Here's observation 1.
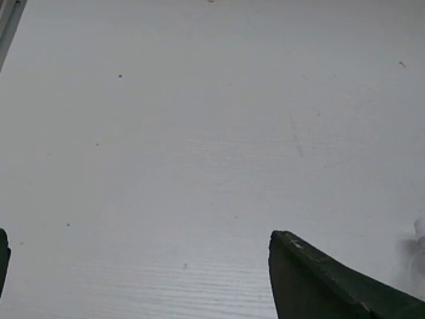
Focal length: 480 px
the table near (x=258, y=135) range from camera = 21.6in
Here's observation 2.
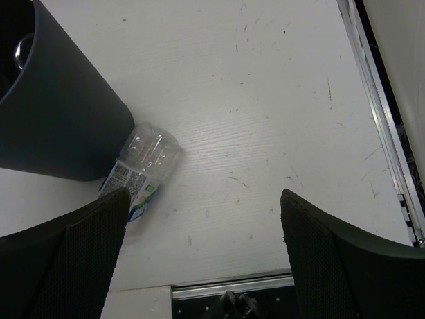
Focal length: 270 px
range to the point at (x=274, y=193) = 16.1in
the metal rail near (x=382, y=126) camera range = 16.4in
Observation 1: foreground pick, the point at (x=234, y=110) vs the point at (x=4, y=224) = the point at (x=4, y=224)
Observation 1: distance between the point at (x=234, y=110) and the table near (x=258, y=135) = 1.8in
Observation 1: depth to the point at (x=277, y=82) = 23.5in
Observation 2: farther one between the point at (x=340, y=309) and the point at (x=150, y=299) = the point at (x=150, y=299)
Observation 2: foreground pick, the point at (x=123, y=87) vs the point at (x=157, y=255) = the point at (x=157, y=255)
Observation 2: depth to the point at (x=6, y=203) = 18.3in
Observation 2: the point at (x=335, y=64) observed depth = 17.5in
